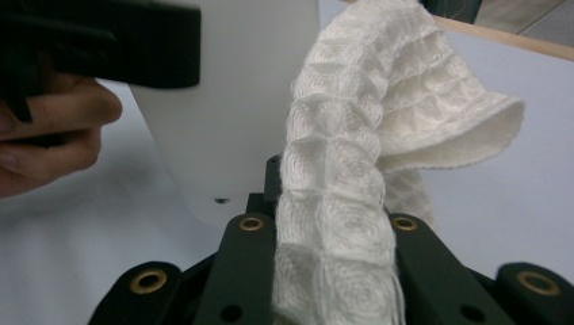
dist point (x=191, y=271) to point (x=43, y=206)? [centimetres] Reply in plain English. The distance separating point (x=191, y=271) and point (x=43, y=206) is roughly 20.6 centimetres.
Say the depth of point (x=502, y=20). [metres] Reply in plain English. The depth of point (x=502, y=20) is 2.026 metres.
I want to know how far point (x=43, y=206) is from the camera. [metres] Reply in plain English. In camera coordinates, point (x=43, y=206) has a depth of 0.209 metres.
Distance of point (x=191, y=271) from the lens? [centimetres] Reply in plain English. Point (x=191, y=271) has a depth from the camera of 6.9 centimetres.
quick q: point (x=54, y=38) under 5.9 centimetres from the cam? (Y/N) N.
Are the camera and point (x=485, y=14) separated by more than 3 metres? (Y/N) N.
